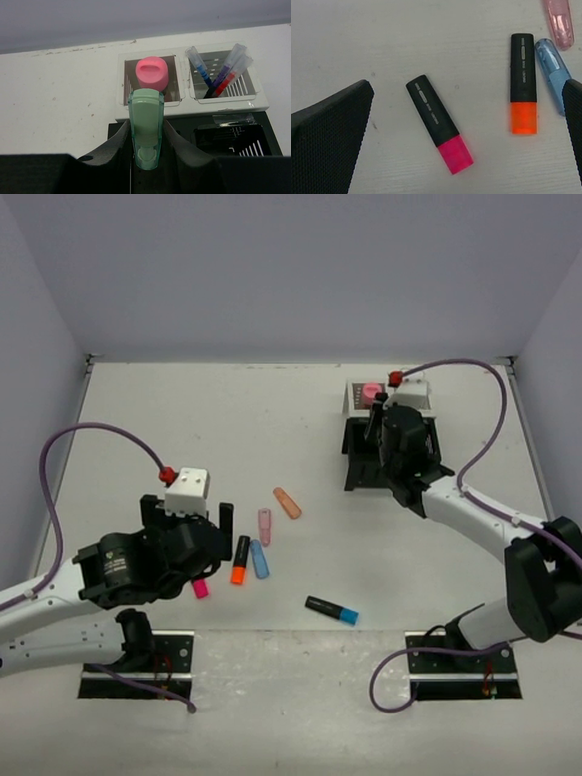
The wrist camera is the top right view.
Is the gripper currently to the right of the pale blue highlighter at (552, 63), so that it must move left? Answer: no
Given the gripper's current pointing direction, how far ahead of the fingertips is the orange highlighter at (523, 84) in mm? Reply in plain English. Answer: 112 mm ahead.
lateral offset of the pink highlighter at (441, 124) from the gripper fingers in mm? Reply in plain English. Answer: Approximately 31 mm to the left.
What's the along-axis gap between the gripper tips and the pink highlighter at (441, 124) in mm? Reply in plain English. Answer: 79 mm ahead.
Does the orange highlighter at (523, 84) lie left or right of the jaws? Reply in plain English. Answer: Right for the orange highlighter at (523, 84).
